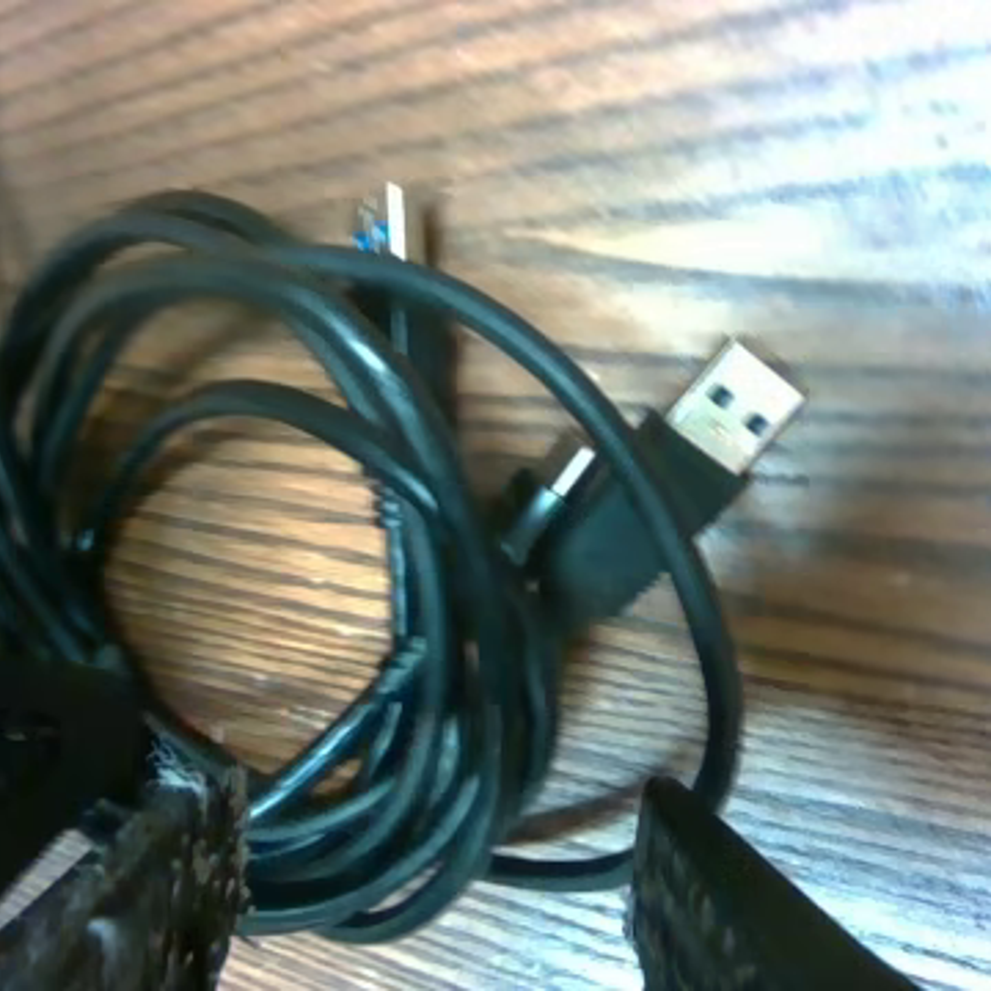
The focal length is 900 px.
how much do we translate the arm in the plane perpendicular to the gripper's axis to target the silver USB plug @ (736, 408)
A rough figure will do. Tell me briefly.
Move 4 cm right and 3 cm up.
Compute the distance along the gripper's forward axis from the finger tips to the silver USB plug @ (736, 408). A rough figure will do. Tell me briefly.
4 cm ahead.
